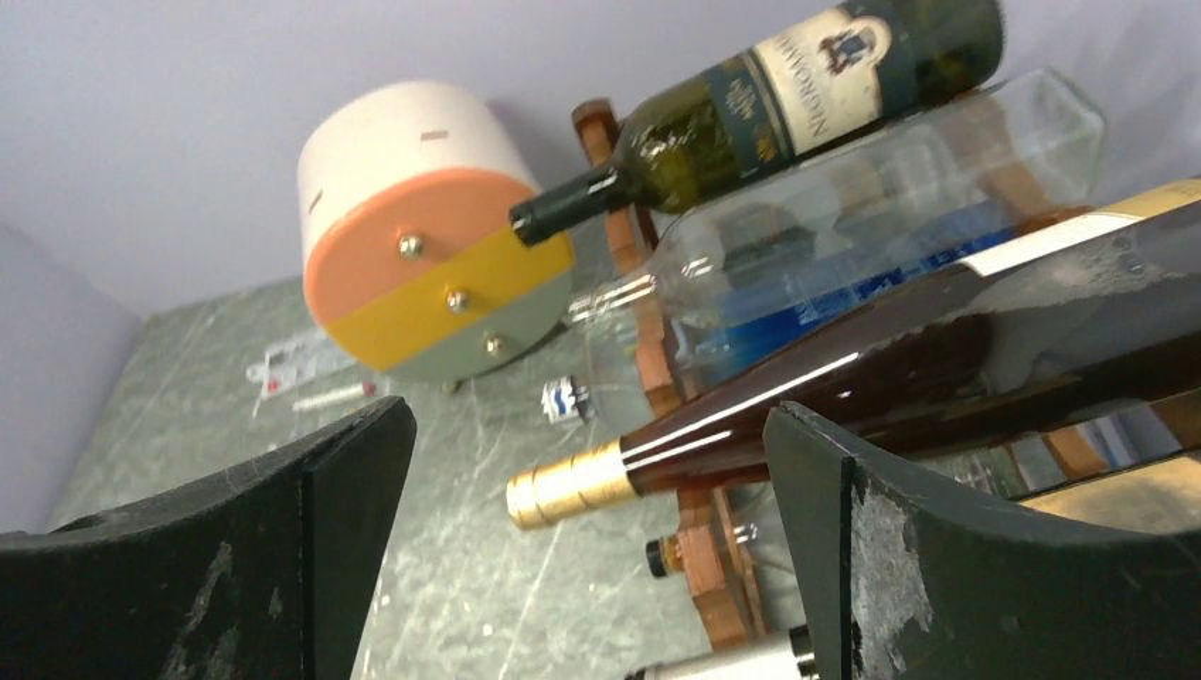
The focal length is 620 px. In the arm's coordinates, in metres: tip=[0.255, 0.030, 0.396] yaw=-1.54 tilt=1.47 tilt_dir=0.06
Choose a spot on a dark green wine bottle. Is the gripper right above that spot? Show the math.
Dark green wine bottle: at (873, 63)
Going straight down, the gripper lands at: (689, 554)
Gap right in the image ≈ 0.121 m
Gap up in the image ≈ 0.230 m
Image right, in the arm's axes = (cos(yaw), sin(yaw)) = (cos(-1.54), sin(-1.54)) = (0.031, -1.000)
Image up, in the arm's axes = (-sin(yaw), cos(yaw)) = (1.000, 0.031)
Move = gap right · image right + gap up · image up = 0.121 · (0.031, -1.000) + 0.230 · (1.000, 0.031) = (0.234, -0.114) m
Target = tip + move = (0.255, 0.030) + (0.234, -0.114) = (0.489, -0.084) m
Distance to move = √(0.234² + (-0.114)²) = 0.260 m
Lined up (within 0.02 m)? 0.260 ≥ 0.02, so no
